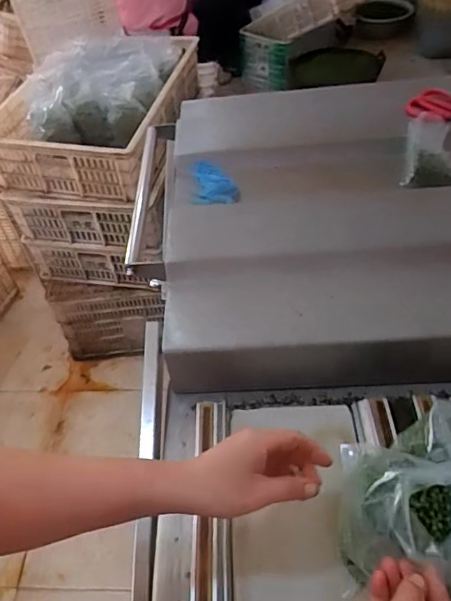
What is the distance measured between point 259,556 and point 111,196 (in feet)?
3.474

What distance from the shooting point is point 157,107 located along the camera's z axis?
1.465 metres

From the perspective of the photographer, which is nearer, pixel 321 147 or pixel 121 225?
pixel 321 147

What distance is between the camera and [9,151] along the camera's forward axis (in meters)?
1.335

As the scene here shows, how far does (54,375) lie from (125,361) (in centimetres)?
28.5

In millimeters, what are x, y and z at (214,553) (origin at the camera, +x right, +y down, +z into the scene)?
(-12, 281, 543)

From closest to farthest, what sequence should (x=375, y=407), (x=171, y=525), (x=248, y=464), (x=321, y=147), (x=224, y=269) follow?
(x=248, y=464)
(x=171, y=525)
(x=375, y=407)
(x=224, y=269)
(x=321, y=147)

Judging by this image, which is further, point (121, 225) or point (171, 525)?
point (121, 225)

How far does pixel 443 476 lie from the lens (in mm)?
447

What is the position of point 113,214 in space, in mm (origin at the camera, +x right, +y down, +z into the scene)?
(-315, -243, 1399)

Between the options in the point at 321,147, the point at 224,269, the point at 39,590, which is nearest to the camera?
the point at 224,269

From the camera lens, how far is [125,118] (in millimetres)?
1468

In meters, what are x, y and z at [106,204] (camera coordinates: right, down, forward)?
(-0.331, -0.268, 1.384)

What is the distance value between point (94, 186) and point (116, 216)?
10.4 centimetres

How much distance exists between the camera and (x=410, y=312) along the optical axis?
669 mm

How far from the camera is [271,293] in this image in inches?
27.75

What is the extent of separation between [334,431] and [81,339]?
1.304 metres

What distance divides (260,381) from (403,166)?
46.2 cm

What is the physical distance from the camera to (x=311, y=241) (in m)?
0.739

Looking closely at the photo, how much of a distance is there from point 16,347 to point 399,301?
5.670 feet

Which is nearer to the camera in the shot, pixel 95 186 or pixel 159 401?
pixel 159 401

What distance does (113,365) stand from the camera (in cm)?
181.4

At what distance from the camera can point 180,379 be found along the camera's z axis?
2.354 ft
